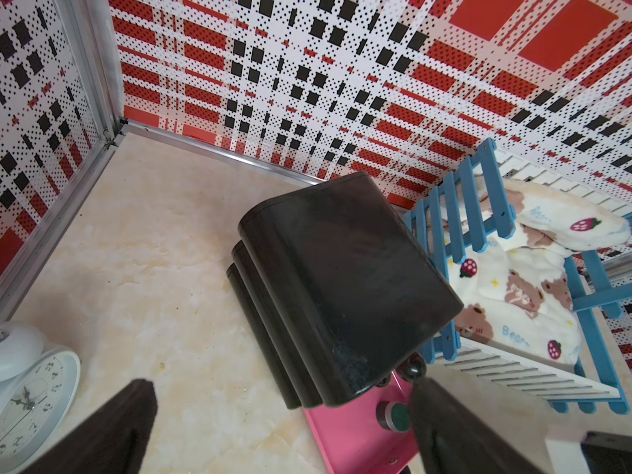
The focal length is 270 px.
The depth of the white alarm clock is 8.6 inches.
Lining my fingers up with the white alarm clock takes a sideways move of 8.5 inches left.
